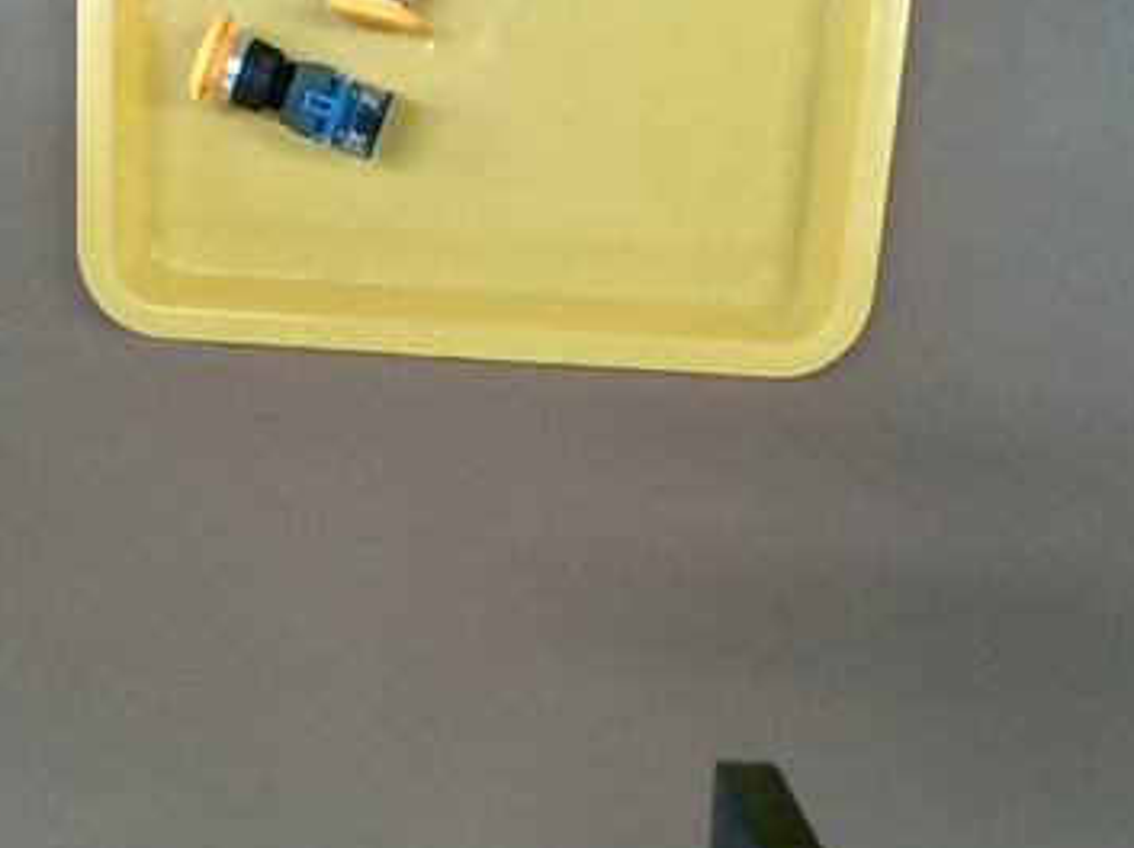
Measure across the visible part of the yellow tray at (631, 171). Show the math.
Real size ≈ 33.5 cm
Edge pixels: (80, 0), (905, 44)
Size in pixels = sqrt((905 - 80)^2 + (44 - 0)^2) = 826 px
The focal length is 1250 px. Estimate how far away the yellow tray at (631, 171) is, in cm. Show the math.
Distance = focal length * real size / size in pixels = 1250 * 33.5 / 826 = 50.7 cm
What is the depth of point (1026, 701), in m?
0.570
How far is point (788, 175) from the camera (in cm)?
53.1
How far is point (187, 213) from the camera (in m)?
0.546
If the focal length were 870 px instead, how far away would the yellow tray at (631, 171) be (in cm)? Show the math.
Distance = focal length * real size / size in pixels = 870 * 33.5 / 826 = 35.3 cm
